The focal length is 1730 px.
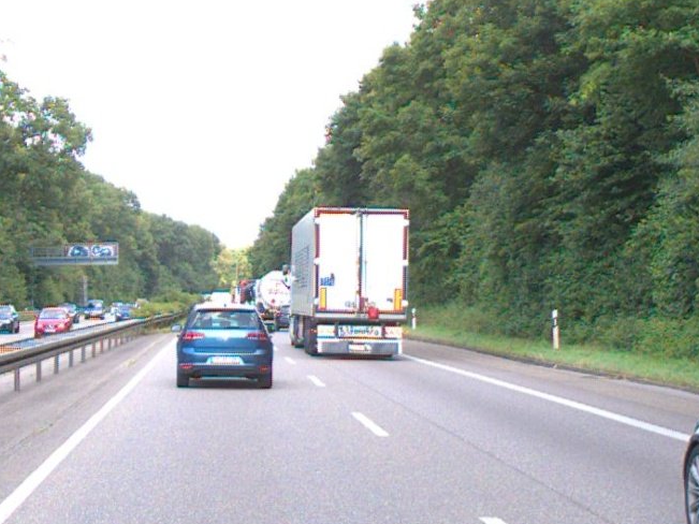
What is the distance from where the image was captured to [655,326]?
144 feet

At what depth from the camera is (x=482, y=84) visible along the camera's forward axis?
5783 centimetres

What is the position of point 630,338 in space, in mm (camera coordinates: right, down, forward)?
(7387, 1933, 46131)

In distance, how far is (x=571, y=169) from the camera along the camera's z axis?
52.3 metres

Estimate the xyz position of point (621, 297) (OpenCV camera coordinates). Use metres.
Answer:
(7.96, 1.02, 51.56)

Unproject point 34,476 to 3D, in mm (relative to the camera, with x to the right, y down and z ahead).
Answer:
(-2691, 1741, 14653)

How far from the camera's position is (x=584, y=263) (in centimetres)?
5515

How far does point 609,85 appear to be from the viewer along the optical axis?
46892 mm

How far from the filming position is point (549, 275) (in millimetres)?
57249

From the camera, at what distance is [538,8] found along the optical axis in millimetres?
56896

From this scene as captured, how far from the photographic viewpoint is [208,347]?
2959 centimetres

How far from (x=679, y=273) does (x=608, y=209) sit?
23.6ft

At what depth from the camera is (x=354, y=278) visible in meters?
46.8

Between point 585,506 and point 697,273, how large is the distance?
30.8 m

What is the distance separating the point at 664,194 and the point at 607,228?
35.9 ft

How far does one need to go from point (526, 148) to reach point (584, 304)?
22.7ft
